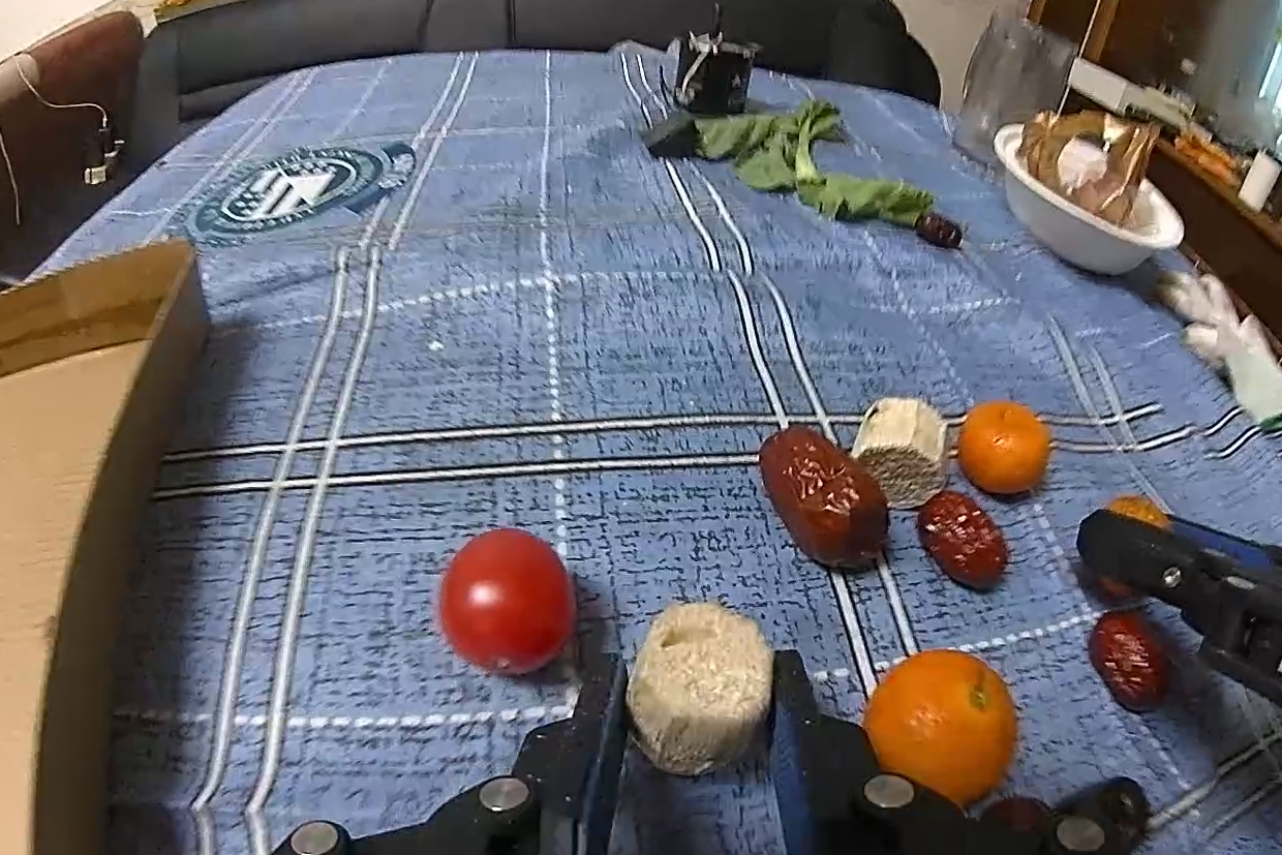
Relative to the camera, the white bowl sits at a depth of 32 cm.
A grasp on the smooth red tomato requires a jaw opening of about 3 cm.
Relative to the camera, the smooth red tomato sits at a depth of 12 cm.
